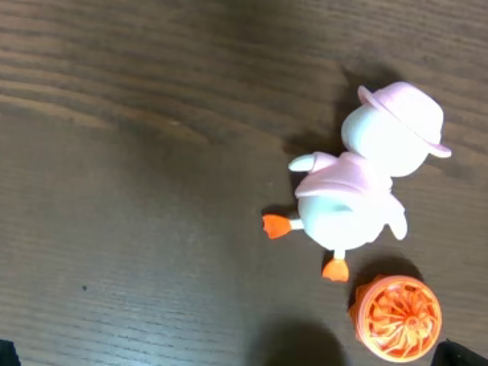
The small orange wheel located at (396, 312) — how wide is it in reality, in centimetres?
About 5.3 cm
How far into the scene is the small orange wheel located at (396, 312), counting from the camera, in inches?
About 10.1 in
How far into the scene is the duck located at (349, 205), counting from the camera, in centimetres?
About 23.3 cm
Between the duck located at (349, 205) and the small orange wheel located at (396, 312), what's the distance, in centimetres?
About 7.7 cm
